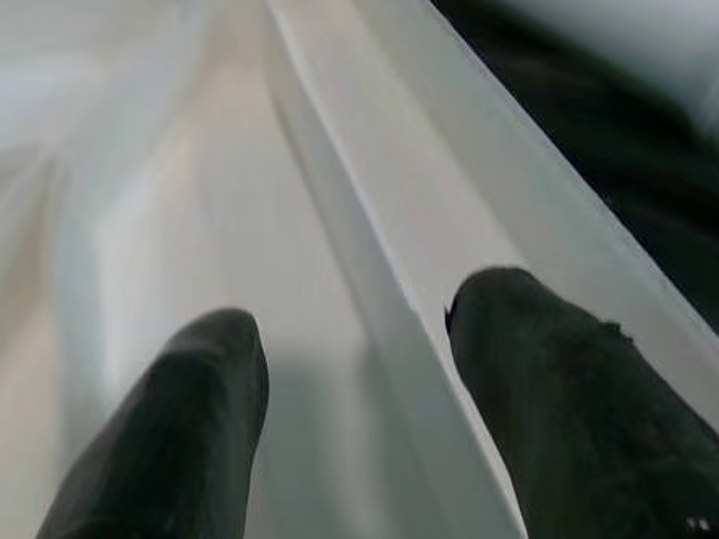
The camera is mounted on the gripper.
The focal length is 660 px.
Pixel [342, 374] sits 14.6 cm from the camera.
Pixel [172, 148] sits 20.1 cm from the camera.
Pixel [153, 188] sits 18.6 cm from the camera.
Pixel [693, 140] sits 21.4 cm from the camera.
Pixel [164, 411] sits 6.8 cm from the camera.
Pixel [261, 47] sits 22.9 cm from the camera.
